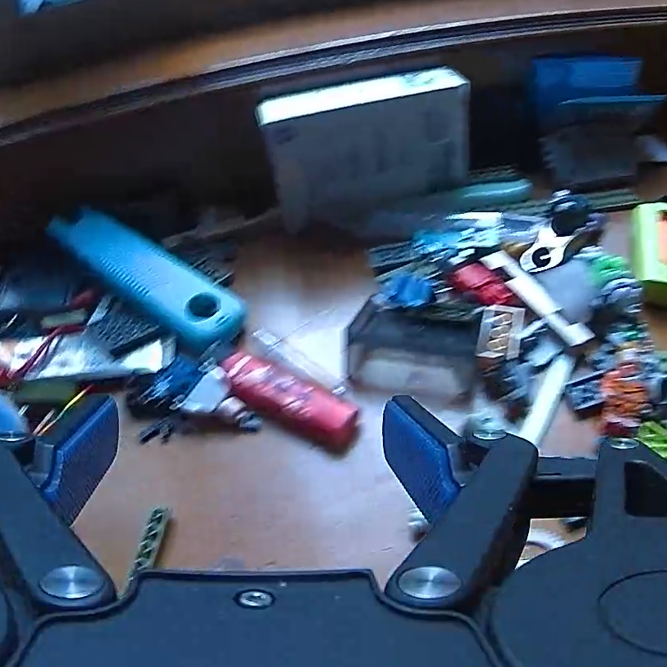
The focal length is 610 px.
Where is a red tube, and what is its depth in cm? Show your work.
Location: (299, 393)
Endpoints: (276, 423), (301, 376)
Size in the image = √((301 - 276)² + (423 - 376)²) = 53 px
Actual size ≈ 2.4 cm
Depth = focal length × actual size / size in the image = 610 × 2.4 / 53 = 27.6 cm
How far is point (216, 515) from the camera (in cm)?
23.1
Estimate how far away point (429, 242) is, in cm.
32.4
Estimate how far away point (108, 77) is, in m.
0.388
